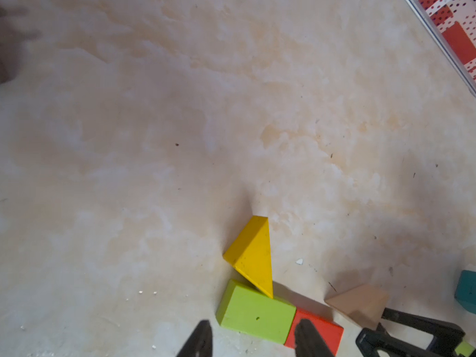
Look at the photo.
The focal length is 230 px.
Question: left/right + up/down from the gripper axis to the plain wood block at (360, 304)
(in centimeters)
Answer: Right 9.8 centimeters / down 8.6 centimeters

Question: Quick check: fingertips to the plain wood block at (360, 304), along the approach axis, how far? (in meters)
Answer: 0.088 meters

